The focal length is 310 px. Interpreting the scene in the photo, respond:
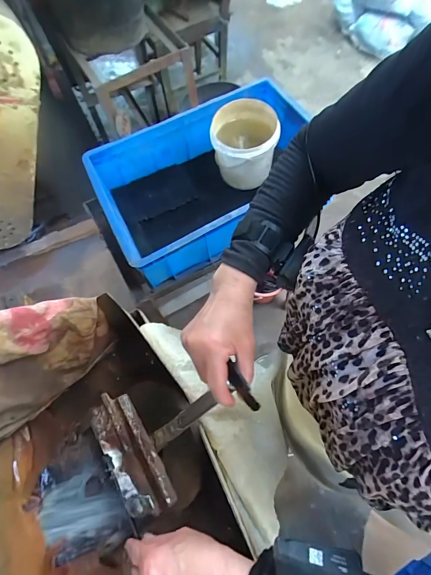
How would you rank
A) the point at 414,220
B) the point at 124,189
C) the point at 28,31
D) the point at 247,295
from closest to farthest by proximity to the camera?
the point at 414,220
the point at 247,295
the point at 124,189
the point at 28,31

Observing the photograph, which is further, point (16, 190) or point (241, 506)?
point (16, 190)

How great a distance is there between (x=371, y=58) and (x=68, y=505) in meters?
2.781

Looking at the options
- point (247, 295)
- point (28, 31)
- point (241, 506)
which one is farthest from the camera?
point (28, 31)

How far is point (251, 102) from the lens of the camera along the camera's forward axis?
0.755 meters

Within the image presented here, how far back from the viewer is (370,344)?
23.2cm

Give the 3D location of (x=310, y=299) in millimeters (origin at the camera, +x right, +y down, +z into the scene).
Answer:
(87, 11, 284)

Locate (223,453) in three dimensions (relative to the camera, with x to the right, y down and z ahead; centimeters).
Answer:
(1.3, 26.8, 50.3)

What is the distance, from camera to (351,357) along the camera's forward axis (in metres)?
0.244

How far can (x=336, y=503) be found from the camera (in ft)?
3.538

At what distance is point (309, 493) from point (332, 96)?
227.0cm

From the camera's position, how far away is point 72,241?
152.9cm

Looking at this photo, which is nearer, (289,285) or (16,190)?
(289,285)

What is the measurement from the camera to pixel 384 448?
0.220m

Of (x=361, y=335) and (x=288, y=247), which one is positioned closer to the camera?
(x=361, y=335)

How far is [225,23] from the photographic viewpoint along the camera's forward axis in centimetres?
172.7

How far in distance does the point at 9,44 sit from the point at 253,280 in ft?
3.203

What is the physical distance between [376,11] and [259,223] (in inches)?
102.84

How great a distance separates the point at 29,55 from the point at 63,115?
12.30 inches

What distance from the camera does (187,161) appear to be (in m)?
0.891

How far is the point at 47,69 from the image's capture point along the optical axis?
1001mm

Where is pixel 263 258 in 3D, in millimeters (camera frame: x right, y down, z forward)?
(55, -33, 357)

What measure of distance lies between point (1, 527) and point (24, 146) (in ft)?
3.630
